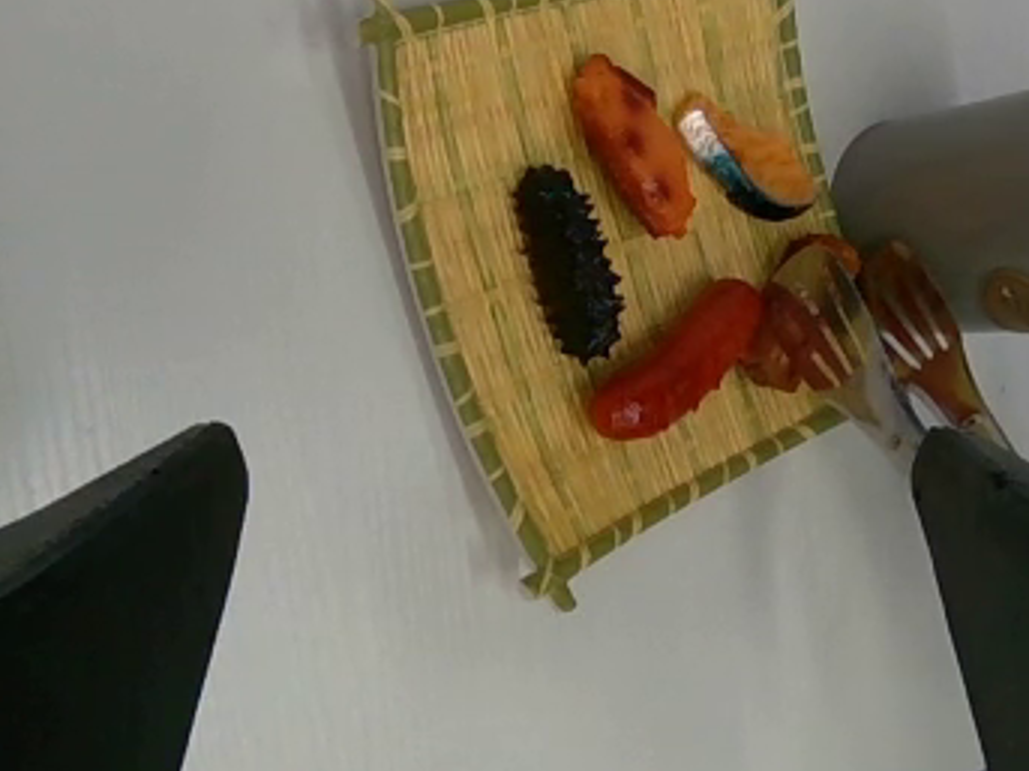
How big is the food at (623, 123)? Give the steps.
True size ≈ 7.6 cm
Opposite edges: (586, 60), (686, 230)
Size in pixels = √((686 - 586)² + (230 - 60)²) = 197 px
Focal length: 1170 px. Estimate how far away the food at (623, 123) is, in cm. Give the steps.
Depth = focal length × true size / size in pixels = 1170 × 7.6 / 197 = 45.1 cm
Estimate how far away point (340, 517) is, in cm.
39.1
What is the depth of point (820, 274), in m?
0.492
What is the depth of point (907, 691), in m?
0.554
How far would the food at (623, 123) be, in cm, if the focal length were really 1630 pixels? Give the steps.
Depth = focal length × true size / size in pixels = 1630 × 7.6 / 197 = 62.9 cm
